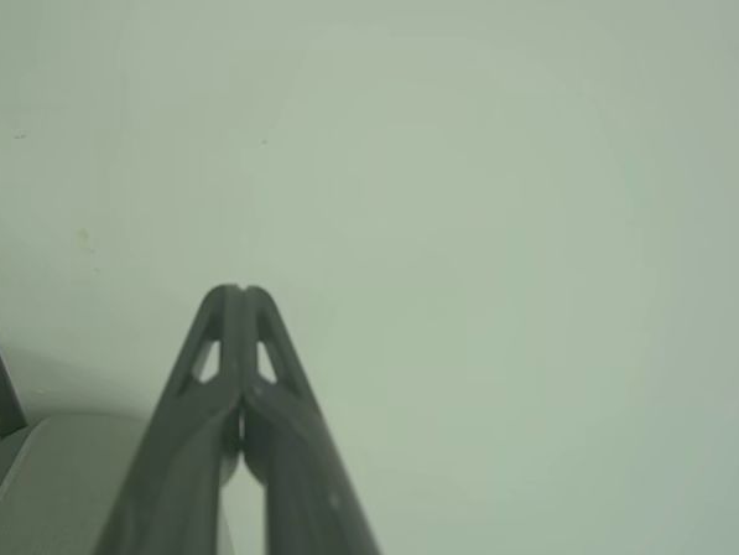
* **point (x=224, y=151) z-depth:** 59.2 cm
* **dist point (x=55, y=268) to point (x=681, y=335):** 70.7 cm
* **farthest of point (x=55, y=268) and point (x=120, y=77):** Point (x=55, y=268)
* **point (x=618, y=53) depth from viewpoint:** 59.4 cm
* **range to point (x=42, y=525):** 59.8 cm
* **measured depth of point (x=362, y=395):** 77.3 cm
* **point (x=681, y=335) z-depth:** 74.1 cm
